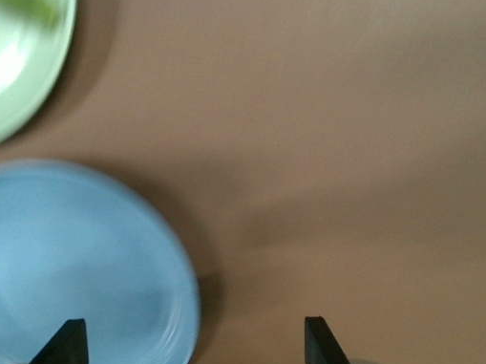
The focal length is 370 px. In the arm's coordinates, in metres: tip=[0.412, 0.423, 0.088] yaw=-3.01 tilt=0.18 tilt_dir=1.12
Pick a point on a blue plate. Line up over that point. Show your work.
Blue plate: pixel (30, 273)
Going straight down, the gripper lands at: (218, 237)
Offset right in the image ~ -0.145 m
Offset up in the image ~ -0.033 m
Image right, in the arm's axes = (cos(yaw), sin(yaw)) = (cos(-3.01), sin(-3.01)) = (-0.991, -0.131)
Image up, in the arm's axes = (-sin(yaw), cos(yaw)) = (0.131, -0.991)
Move = offset right * image right + offset up * image up = -0.145 * (-0.991, -0.131) + (-0.033) * (0.131, -0.991) = (0.139, 0.052) m
Target = tip + move = (0.412, 0.423) + (0.139, 0.052) = (0.551, 0.475) m
Length of the move = sqrt(0.139**2 + 0.052**2) = 0.148 m
Already lined up (within 0.02 m)? 0.148 >= 0.02, so no
